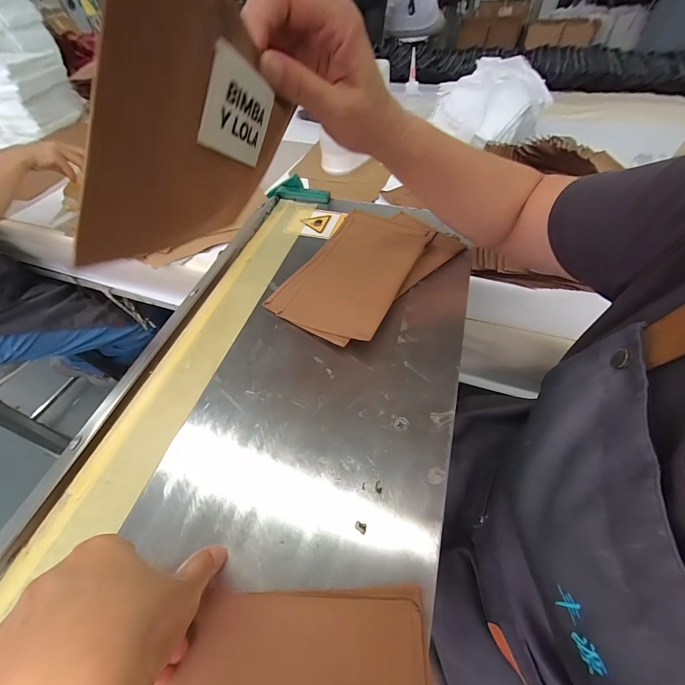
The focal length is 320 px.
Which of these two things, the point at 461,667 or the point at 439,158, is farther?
the point at 461,667

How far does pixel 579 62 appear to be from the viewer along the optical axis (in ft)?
3.125

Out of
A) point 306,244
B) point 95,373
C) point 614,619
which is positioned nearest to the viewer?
point 614,619

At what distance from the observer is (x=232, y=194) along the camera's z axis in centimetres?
20.2

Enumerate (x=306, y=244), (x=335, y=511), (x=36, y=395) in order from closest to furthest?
(x=335, y=511) < (x=306, y=244) < (x=36, y=395)

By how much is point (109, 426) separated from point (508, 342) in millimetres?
502

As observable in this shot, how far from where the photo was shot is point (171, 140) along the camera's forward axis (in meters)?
0.136

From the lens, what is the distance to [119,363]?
1.113m

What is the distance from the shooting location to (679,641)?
0.138 meters

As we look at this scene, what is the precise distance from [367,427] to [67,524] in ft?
0.773

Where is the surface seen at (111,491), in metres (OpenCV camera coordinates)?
(-0.179, 0.115, 0.246)

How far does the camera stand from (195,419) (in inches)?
11.03

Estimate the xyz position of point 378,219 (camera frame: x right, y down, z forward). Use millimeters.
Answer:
(48, -163, 422)

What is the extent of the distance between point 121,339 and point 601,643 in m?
1.208

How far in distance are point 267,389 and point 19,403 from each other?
1.722 m

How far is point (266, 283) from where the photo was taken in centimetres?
38.0

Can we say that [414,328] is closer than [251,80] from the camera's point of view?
No

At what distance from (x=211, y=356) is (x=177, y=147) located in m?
0.214

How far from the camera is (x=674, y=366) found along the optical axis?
0.190 metres

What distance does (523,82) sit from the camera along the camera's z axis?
665mm

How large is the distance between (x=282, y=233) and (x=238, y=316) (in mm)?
144

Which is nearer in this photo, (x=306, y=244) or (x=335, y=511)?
(x=335, y=511)

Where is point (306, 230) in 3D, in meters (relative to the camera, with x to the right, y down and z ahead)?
(-0.049, -0.151, 0.430)
